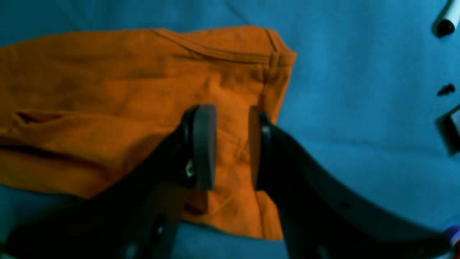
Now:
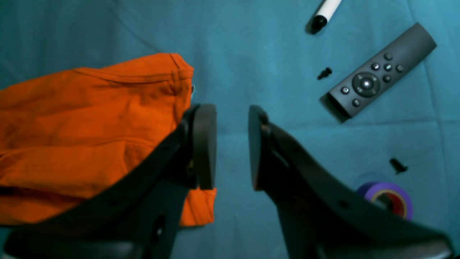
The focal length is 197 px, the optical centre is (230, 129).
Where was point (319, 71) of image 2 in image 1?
[440, 85]
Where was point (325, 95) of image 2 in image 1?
[442, 117]
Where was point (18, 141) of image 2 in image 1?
[79, 101]
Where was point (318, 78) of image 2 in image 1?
[438, 94]
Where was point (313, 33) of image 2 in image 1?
[439, 36]
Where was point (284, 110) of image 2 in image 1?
[385, 126]
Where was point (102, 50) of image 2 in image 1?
[181, 12]
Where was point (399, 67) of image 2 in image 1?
out of view
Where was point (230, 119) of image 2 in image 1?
[318, 123]
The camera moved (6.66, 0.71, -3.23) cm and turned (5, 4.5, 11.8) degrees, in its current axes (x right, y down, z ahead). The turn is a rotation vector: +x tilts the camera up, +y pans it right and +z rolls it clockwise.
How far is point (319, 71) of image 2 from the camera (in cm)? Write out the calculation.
In image 1: (440, 85)
Lens distortion: small
Without the rotation = (440, 85) rotated by (-5, -4.5, -11.8) degrees = (395, 69)
Parallax in x = 395 − 319 = 76 px
Pixels from centre = 395 − 230 = 165 px
Depth = (focal length × move right − pixels from centre × move ahead) / parallax = (197 × 6.66 − 165 × (-3.23)) / 76 = (1312.02 − (-532.95)) / 76 = 1844.97 / 76 = 24.3 cm
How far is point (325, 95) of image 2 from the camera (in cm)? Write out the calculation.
In image 1: (442, 117)
Lens distortion: too large to triangulate
Depth by eye ≈ 23.1 cm
